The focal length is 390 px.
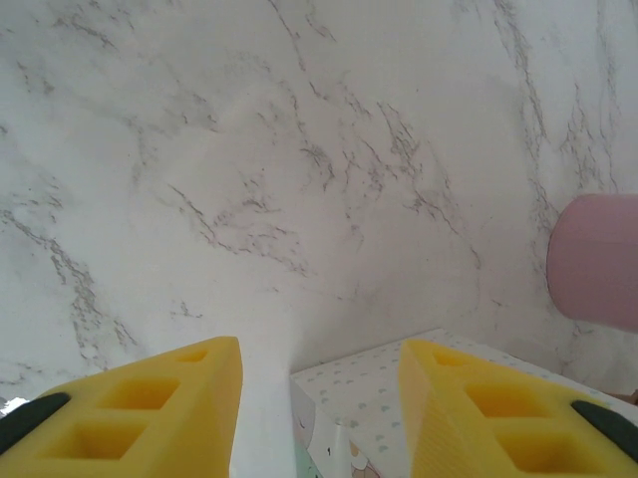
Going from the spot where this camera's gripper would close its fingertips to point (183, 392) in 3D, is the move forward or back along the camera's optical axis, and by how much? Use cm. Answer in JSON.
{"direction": "back", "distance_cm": 3.0}

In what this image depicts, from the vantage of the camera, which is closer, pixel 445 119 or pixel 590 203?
pixel 445 119

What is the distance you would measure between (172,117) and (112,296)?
0.278ft

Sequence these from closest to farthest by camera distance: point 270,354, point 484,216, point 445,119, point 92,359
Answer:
1. point 92,359
2. point 270,354
3. point 445,119
4. point 484,216

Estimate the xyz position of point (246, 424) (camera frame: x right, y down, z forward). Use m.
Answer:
(-0.037, 0.099, 0.204)

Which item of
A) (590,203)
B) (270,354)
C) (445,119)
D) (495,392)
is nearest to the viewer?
(495,392)

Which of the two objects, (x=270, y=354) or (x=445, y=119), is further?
(x=445, y=119)

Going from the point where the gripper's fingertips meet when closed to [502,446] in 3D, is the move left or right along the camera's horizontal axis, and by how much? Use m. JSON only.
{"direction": "right", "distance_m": 0.026}

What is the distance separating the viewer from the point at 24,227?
6.10 inches

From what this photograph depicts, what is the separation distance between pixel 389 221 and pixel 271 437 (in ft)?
0.46

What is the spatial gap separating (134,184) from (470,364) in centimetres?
15.4

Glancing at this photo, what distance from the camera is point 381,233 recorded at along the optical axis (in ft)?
0.76

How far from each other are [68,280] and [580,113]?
14.24 inches

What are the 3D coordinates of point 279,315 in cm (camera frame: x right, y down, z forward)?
(-2.0, 4.1, 20.7)

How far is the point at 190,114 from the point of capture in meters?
0.18

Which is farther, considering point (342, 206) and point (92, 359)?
point (342, 206)

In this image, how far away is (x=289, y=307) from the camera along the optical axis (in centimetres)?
20.9

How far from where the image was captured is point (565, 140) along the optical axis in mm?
298

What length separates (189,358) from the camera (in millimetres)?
80

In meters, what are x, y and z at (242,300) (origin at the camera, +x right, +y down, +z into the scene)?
(-0.038, 0.032, 0.197)

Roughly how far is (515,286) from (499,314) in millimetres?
25

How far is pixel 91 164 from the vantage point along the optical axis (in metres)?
0.16

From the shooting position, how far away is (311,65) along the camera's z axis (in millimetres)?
202

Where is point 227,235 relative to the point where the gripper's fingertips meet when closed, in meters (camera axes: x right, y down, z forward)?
(-0.045, -0.031, 0.096)

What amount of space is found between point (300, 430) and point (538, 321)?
0.692 ft

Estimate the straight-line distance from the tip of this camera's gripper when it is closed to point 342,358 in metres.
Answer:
0.14

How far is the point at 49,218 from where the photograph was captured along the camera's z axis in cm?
15.8
